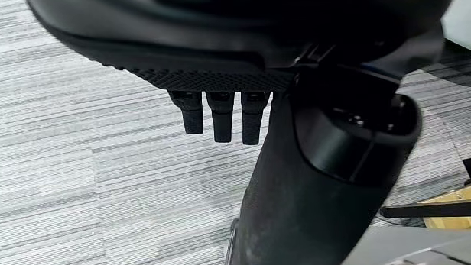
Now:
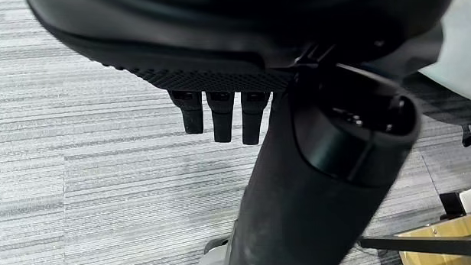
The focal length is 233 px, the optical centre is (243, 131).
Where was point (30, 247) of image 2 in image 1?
[70, 235]
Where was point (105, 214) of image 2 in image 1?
[135, 200]
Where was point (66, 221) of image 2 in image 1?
[100, 208]
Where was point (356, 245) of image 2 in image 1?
[378, 216]
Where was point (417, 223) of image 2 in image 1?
[440, 190]
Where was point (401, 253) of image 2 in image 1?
[425, 220]
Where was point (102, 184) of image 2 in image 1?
[130, 172]
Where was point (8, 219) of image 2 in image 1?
[47, 211]
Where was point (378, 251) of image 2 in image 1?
[401, 220]
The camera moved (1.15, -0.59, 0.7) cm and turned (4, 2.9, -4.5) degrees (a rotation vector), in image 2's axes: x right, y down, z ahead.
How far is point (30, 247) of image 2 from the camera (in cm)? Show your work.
In image 1: (70, 235)
Lens distortion: small
With the camera's turn undone = (70, 235) rotated by (-4, -2.9, 4.5) degrees = (36, 244)
Parallax in x = 36 − 30 = 6 px, too small to triangulate
Depth by eye ≈ 48.0 cm
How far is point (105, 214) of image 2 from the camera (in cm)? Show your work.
In image 1: (135, 200)
Lens distortion: small
With the camera's turn undone = (135, 200) rotated by (-4, -2.9, 4.5) degrees = (112, 210)
Parallax in x = 112 − 105 = 7 px, too small to triangulate
Depth by eye ≈ 52.1 cm
